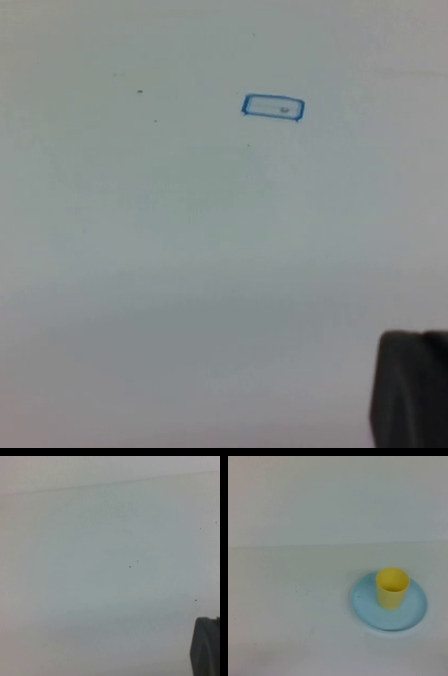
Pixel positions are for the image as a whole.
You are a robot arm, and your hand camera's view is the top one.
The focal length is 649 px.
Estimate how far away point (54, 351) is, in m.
0.270
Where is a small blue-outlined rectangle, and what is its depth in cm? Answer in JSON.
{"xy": [274, 108], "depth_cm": 38.8}
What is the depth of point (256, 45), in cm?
43.8
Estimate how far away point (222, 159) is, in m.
0.355
